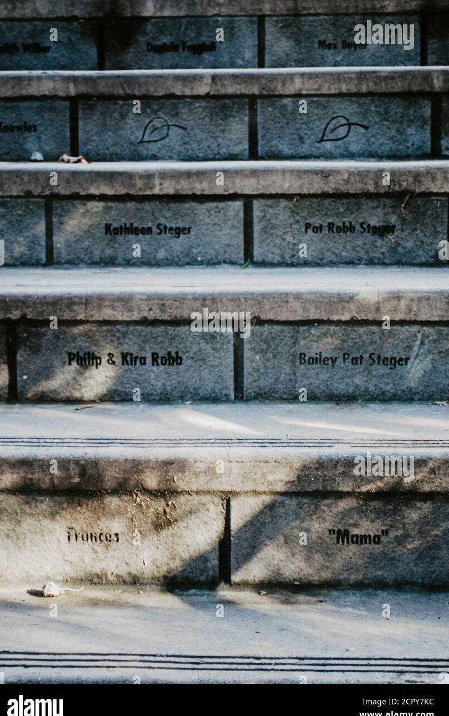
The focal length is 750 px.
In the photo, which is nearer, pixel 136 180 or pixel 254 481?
pixel 254 481

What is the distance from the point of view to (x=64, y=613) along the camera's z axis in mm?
1762

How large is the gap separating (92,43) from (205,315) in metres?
2.07

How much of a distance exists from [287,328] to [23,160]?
1.65m

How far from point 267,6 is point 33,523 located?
2.76 m

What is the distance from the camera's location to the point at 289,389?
230cm

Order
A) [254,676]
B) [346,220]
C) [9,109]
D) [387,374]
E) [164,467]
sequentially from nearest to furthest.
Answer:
1. [254,676]
2. [164,467]
3. [387,374]
4. [346,220]
5. [9,109]

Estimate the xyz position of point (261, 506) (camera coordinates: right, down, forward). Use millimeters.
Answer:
(93, 369, 1858)

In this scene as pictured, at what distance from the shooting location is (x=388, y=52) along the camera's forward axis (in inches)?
141

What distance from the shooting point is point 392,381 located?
7.49 feet

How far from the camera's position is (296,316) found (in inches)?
88.7

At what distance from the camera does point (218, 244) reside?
2749 mm

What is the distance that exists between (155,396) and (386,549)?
2.76 ft

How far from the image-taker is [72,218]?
2735 mm

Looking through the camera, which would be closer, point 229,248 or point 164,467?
point 164,467

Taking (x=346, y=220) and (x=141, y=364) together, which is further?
(x=346, y=220)

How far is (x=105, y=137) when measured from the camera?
320cm

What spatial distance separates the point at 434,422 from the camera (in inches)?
81.3

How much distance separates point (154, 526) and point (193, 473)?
0.57 ft

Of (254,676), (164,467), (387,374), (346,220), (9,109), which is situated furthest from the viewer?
(9,109)

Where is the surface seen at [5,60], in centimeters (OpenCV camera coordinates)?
(-108, -147, 366)

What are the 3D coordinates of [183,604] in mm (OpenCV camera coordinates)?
(-98, 596, 1810)
